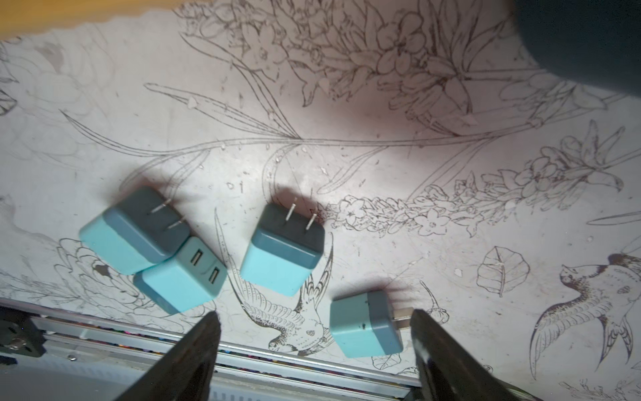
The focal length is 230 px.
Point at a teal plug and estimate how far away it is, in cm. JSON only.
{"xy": [283, 254], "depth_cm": 12.6}
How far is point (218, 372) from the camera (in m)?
0.261
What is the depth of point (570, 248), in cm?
14.4
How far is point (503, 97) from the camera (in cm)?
10.6
